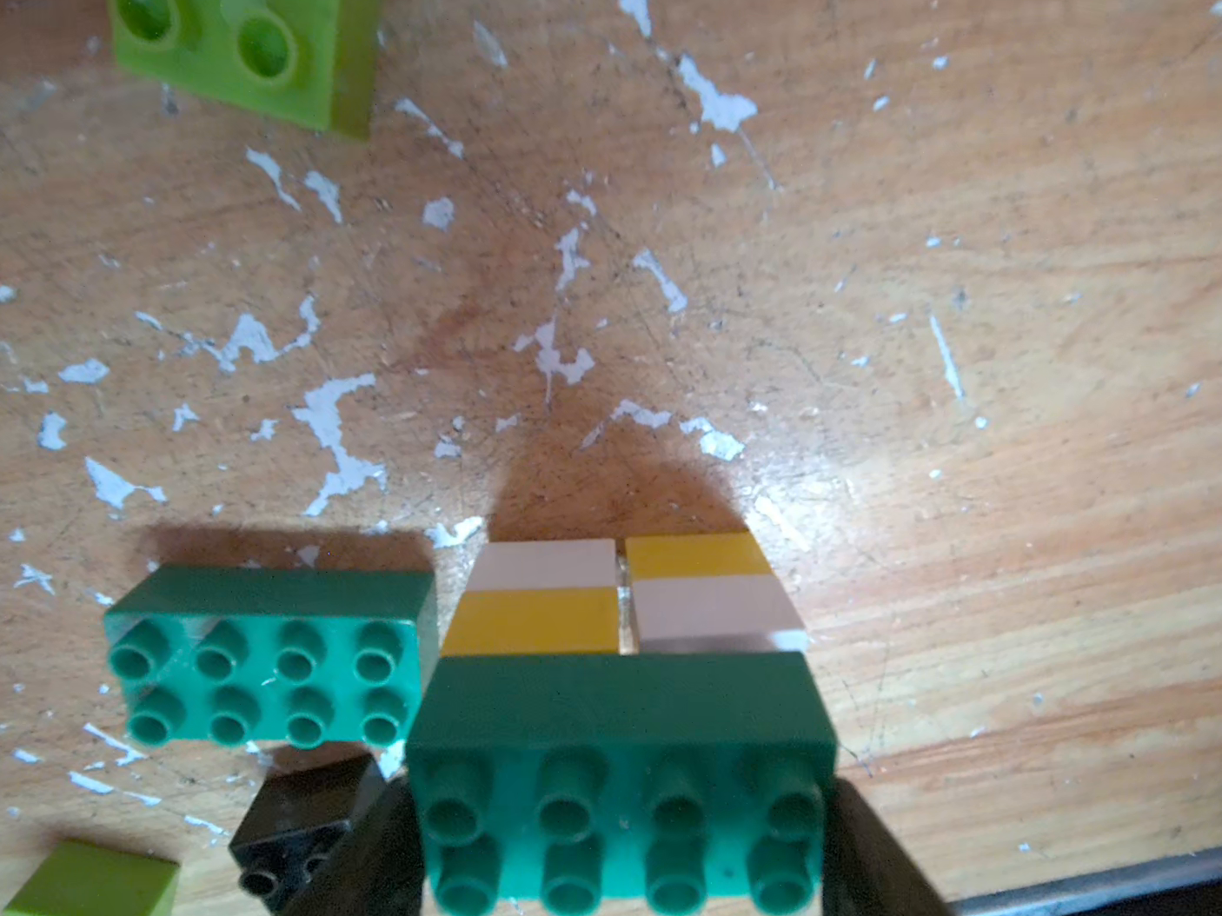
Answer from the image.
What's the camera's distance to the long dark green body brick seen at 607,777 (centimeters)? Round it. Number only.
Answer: 9
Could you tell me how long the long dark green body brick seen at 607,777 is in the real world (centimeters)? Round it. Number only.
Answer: 6
